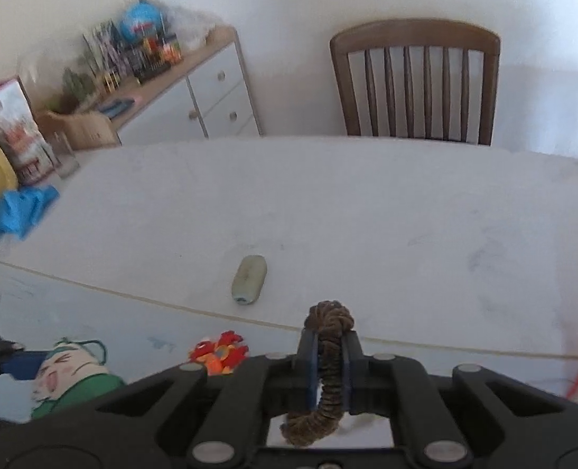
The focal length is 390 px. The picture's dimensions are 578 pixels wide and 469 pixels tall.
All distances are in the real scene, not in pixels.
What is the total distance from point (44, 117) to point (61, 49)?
227 millimetres

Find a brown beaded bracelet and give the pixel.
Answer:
[326, 363]

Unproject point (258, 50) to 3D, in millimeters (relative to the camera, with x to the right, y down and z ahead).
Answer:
(-107, -575, 1143)

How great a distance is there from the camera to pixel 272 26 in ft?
3.520

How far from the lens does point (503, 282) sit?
301 mm

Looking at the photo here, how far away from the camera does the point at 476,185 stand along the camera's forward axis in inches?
15.69

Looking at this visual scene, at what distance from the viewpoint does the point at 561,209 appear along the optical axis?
34.3 cm

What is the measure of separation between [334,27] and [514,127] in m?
0.618

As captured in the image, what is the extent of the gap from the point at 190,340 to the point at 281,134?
43.00 inches

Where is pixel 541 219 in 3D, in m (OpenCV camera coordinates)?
(0.253, -0.017, 0.340)

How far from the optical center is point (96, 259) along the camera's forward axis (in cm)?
45.5

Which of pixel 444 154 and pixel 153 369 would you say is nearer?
pixel 153 369

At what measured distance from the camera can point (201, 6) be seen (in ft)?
3.543

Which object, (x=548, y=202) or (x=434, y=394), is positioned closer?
(x=434, y=394)

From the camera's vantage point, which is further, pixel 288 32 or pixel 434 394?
pixel 288 32

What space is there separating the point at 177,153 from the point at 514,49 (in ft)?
3.018

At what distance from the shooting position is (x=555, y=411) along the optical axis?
61 mm

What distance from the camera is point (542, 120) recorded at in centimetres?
97.7
